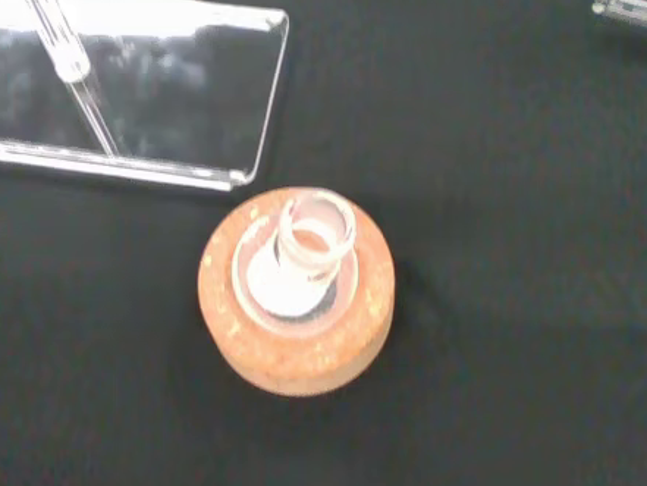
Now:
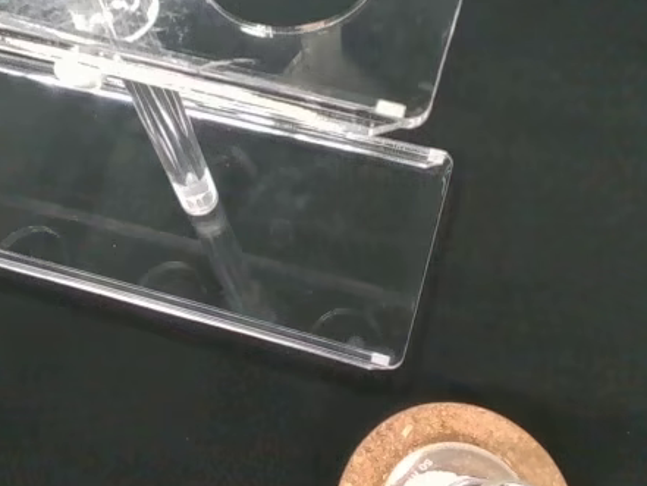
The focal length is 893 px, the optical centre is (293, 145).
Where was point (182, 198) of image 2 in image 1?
[58, 66]
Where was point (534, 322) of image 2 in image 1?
[362, 135]
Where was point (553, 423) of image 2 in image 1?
[379, 208]
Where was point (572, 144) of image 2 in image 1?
out of view
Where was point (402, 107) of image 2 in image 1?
out of view
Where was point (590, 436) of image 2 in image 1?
[409, 214]
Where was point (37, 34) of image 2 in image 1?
out of view
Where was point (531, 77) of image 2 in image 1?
out of view
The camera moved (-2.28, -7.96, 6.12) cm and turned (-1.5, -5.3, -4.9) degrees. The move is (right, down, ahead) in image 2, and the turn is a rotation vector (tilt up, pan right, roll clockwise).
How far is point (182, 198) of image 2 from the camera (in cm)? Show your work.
In image 1: (58, 66)
Lens distortion: small
Corrected for the turn = (58, 66) rotated by (1.5, 5.3, 4.9) degrees = (152, 28)
Parallax in y = 28 − 198 = -170 px
Pixels from centre = 28 − 145 = -117 px
Depth = (focal length × move down − pixels from centre × move ahead) ÷ parallax = (893 × (-7.96) − (-117) × 6.12) ÷ (-170) = (-7108.28 − (-716.04)) ÷ (-170) = -6392.24 ÷ (-170) = 37.6 cm
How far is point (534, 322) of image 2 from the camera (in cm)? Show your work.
In image 1: (362, 135)
Lens distortion: small
Corrected for the turn = (362, 135) rotated by (1.5, 5.3, 4.9) degrees = (448, 121)
Parallax in y = 121 − 322 = -201 px
Pixels from centre = 121 − 145 = -24 px
Depth = (focal length × move down − pixels from centre × move ahead) ÷ parallax = (893 × (-7.96) − (-24) × 6.12) ÷ (-201) = (-7108.28 − (-146.88)) ÷ (-201) = -6961.4 ÷ (-201) = 34.6 cm
